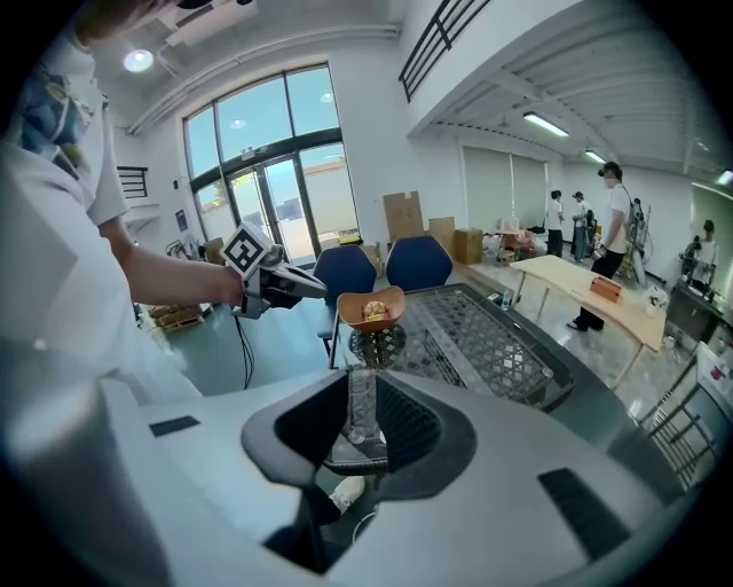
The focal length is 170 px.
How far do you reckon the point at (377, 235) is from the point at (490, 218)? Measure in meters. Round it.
2.9 m.
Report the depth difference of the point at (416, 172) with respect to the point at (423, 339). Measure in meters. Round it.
2.4 m.
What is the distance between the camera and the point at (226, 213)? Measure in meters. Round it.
3.0 m.
